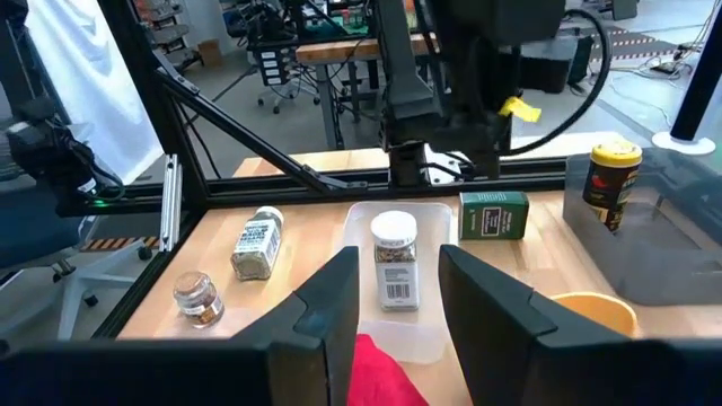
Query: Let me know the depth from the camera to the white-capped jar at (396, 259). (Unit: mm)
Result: The depth is 359 mm.
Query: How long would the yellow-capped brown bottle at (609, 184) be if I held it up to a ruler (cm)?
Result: 8.5 cm end to end.
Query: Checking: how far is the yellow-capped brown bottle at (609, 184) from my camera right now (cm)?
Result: Close to 42.5 cm.
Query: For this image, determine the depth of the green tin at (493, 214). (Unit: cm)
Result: I'd estimate 46.6 cm.
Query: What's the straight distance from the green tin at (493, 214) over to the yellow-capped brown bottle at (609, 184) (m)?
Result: Best guess: 0.134 m.
